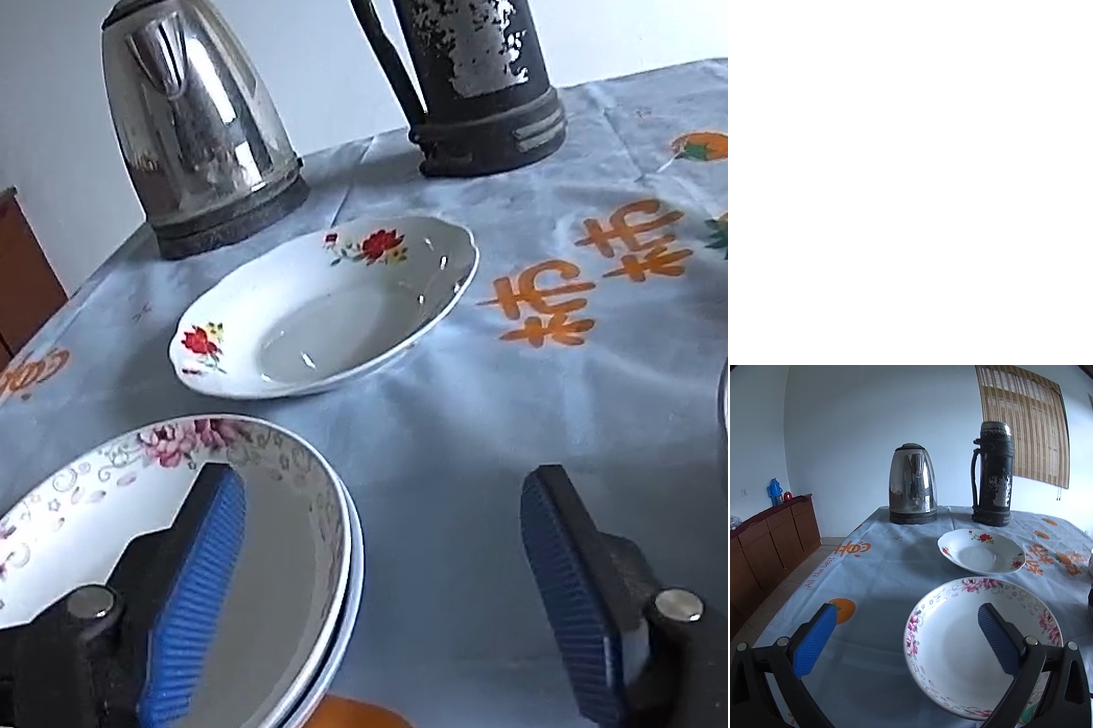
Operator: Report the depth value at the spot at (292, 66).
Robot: 173.8 centimetres
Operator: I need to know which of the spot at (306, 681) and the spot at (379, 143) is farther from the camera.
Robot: the spot at (379, 143)
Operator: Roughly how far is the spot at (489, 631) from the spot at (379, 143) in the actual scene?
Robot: 59.9 centimetres
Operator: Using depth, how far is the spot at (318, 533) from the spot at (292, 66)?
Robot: 180.1 centimetres
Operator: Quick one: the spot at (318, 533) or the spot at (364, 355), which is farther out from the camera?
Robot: the spot at (364, 355)
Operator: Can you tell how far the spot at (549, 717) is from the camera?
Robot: 15.5 centimetres
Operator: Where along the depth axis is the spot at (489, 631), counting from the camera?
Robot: 18.6 centimetres
